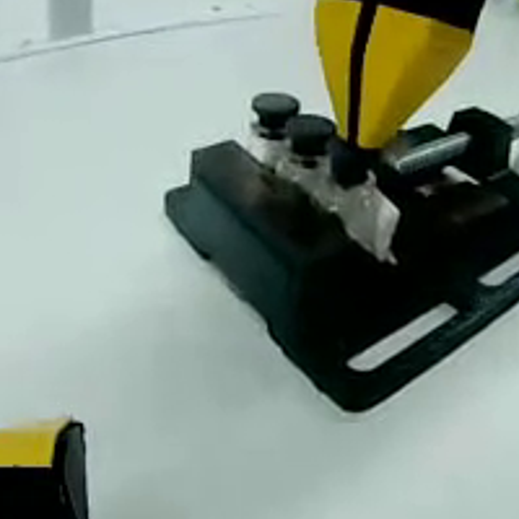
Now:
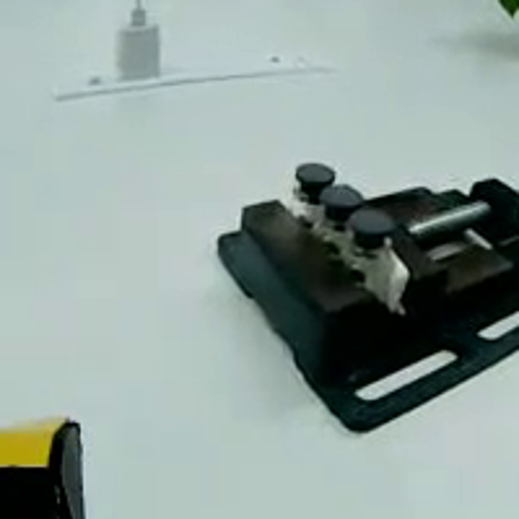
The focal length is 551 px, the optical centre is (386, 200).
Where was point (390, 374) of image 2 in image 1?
[384, 338]
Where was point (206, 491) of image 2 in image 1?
[178, 505]
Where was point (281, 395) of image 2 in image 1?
[260, 371]
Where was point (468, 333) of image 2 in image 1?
[467, 280]
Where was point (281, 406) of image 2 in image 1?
[263, 383]
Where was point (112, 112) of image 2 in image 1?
[48, 72]
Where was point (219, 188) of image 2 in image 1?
[163, 144]
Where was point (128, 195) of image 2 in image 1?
[61, 157]
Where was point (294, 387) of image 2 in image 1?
[273, 362]
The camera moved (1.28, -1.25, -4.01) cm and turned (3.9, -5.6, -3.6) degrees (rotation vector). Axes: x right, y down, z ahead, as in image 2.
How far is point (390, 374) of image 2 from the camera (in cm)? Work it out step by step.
Same point in image 1: (384, 338)
Lens distortion: too large to triangulate
Depth by eye ≈ 23.7 cm
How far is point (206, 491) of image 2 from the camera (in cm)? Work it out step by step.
Same point in image 1: (178, 505)
Lens distortion: too large to triangulate
Depth by eye ≈ 17.2 cm
